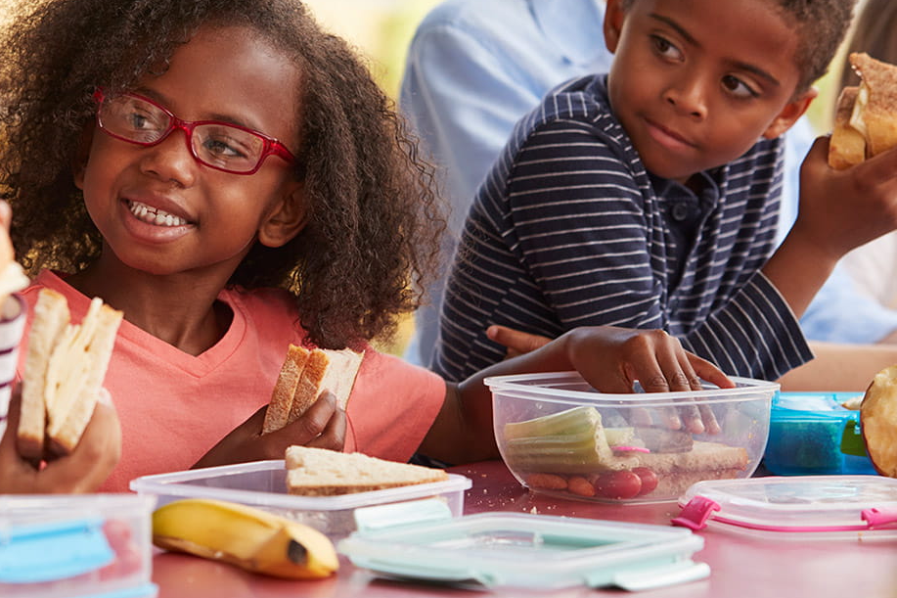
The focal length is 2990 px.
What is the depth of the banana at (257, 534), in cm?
144.9
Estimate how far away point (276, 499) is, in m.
1.527
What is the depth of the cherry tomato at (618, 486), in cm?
164.7
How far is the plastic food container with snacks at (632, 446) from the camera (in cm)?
167.0
